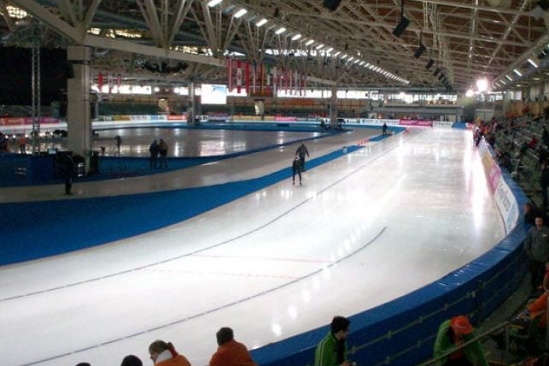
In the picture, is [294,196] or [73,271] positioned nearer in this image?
[73,271]

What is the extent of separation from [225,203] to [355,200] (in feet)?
12.0

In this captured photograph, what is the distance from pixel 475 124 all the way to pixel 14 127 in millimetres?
40954

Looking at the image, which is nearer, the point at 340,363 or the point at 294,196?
the point at 340,363

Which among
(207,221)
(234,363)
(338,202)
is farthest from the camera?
(338,202)

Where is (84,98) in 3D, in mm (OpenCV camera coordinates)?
(-5904, -2620, 18566)

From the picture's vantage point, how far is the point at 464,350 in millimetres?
4584

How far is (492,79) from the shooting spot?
4349cm

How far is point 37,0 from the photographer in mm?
21720

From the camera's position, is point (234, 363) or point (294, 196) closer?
point (234, 363)

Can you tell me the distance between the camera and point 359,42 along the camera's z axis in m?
37.0

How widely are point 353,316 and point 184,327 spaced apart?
2375 millimetres

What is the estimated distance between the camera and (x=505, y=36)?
2322 cm

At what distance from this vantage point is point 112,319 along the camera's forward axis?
736 centimetres

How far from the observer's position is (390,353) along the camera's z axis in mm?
5533

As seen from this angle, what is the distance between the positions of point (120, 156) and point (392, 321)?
2228 centimetres

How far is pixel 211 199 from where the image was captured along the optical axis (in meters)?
15.6

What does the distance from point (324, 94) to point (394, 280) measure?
2584 inches

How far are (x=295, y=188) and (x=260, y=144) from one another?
17565mm

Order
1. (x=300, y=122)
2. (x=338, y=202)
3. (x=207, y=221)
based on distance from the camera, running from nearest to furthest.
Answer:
1. (x=207, y=221)
2. (x=338, y=202)
3. (x=300, y=122)

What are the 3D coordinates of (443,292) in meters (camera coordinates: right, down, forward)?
(1.76, 1.14, 6.15)

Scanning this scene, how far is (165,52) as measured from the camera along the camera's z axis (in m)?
20.9

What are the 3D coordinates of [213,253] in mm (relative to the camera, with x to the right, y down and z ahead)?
(-1104, 1283, 10815)
